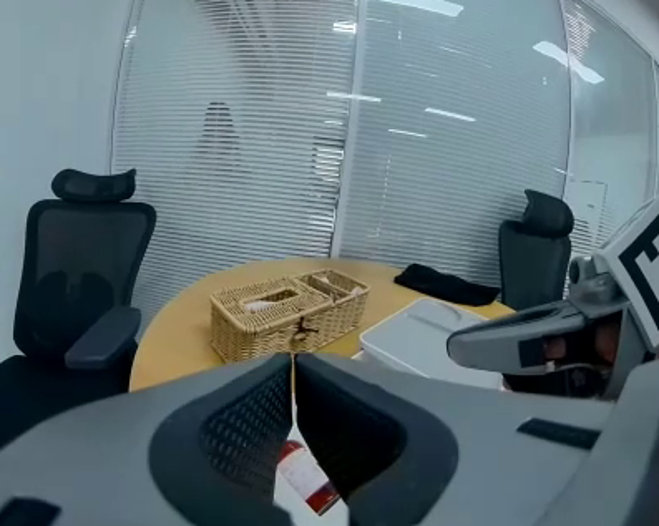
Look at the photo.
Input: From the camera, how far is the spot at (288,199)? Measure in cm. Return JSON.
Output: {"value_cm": 93.8}
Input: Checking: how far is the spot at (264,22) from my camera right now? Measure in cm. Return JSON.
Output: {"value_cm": 71.0}
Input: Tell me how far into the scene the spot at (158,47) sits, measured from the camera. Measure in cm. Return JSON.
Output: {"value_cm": 69.4}
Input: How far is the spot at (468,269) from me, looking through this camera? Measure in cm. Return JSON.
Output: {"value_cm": 105.7}
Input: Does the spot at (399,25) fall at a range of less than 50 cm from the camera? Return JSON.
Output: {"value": false}
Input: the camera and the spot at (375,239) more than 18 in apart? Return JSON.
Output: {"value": true}
